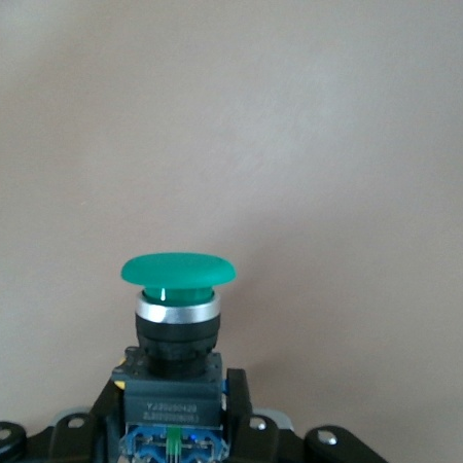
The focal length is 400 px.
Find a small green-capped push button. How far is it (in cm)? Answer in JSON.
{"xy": [176, 278], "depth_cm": 13.0}
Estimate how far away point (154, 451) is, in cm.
13.4
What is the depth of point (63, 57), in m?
0.394
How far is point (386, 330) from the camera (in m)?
0.396
